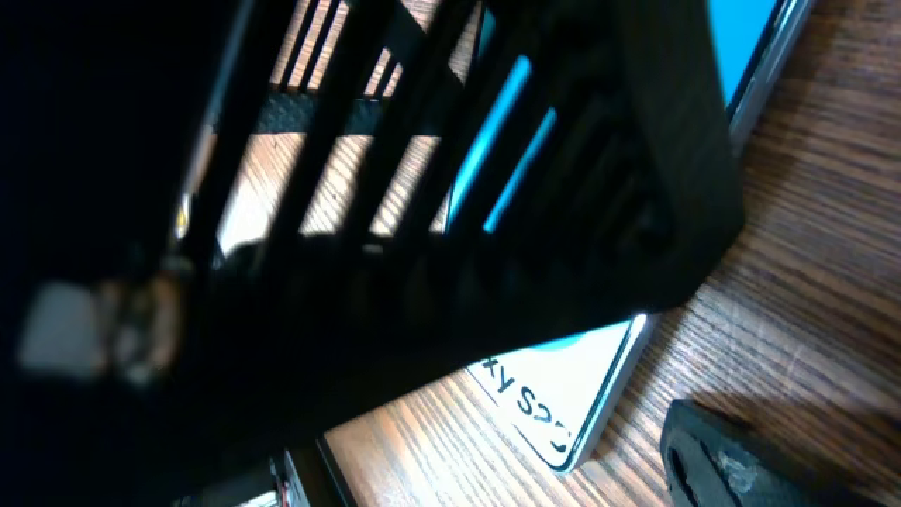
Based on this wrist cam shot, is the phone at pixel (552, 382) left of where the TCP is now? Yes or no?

no

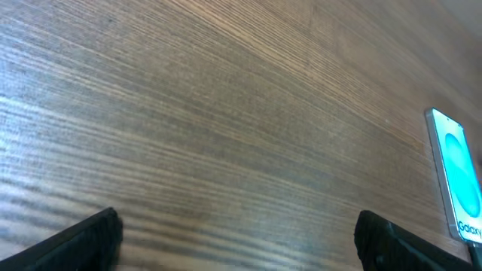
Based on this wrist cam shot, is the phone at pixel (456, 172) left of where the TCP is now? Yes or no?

no

